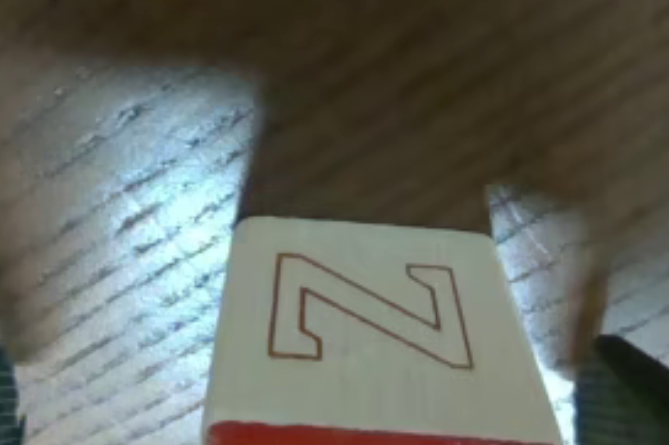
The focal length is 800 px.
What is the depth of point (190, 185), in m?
0.09
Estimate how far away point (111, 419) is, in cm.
10.7
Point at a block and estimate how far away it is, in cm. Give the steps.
Pixel: (382, 436)
Opposite edges: (210, 388), (542, 388)
Size in pixels = 542 - 210 = 332 px
Actual size ≈ 2.9 cm
Depth = focal length × actual size / size in pixels = 800 × 2.9 / 332 = 7.0 cm
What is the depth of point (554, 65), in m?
0.08
